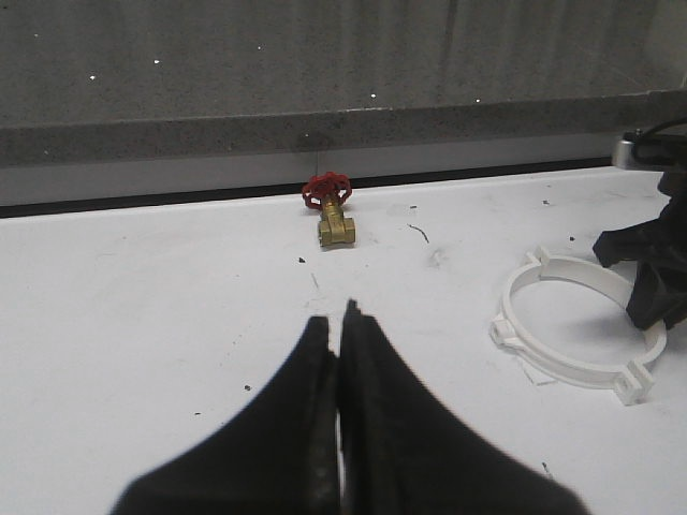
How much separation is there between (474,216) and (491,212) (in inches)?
0.78

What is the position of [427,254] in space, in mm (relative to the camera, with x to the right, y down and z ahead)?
(80, 20, 503)

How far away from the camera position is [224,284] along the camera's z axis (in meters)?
0.463

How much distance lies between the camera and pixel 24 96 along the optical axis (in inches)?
20.80

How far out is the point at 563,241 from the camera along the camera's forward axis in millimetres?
526

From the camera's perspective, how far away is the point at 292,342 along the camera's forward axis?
1.358 ft

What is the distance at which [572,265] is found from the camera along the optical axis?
0.469 m

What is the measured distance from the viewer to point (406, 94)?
0.560 metres

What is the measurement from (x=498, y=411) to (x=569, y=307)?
13.4 cm

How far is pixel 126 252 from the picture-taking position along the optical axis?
1.615 feet

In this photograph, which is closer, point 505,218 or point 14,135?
point 14,135

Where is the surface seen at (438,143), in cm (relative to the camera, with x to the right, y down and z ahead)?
(10.4, -10.0, 58.2)

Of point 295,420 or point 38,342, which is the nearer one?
point 295,420

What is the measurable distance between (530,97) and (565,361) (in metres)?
0.300

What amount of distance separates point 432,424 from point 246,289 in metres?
0.397

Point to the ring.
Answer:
(558, 366)

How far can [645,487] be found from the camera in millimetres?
328

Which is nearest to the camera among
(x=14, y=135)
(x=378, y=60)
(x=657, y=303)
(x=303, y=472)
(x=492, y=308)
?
(x=303, y=472)
